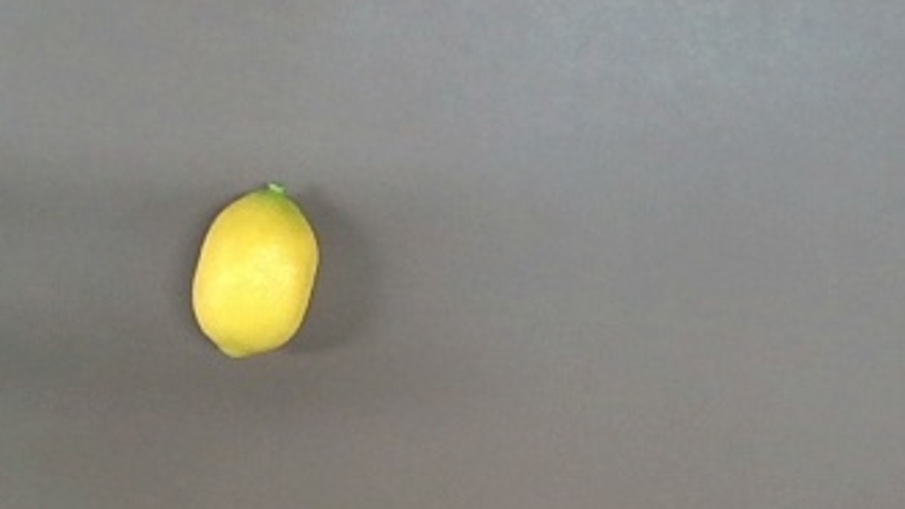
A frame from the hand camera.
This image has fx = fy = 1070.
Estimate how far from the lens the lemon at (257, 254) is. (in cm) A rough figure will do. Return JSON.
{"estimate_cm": 54}
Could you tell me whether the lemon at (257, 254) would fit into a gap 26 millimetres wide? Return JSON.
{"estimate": false}
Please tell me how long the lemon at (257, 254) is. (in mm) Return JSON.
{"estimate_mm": 93}
